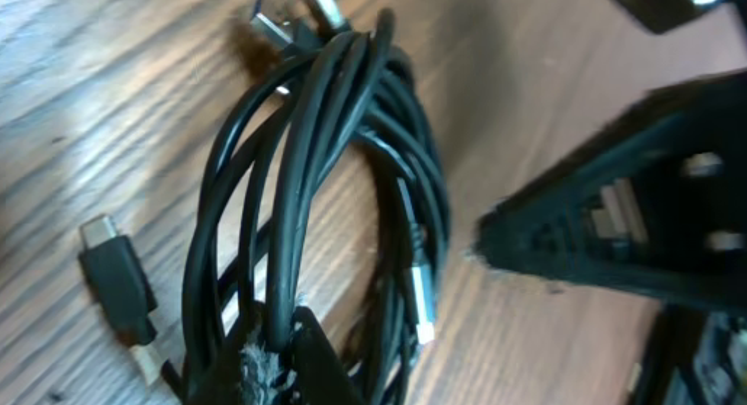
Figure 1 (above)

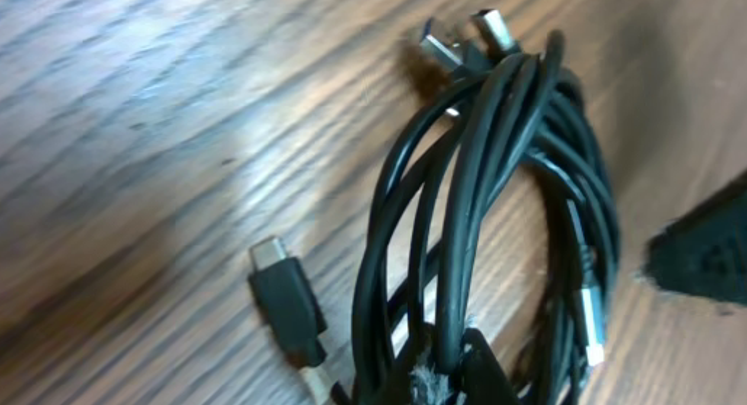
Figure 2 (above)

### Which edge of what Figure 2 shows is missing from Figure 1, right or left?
Left

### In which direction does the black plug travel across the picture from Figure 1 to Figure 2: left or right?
Right

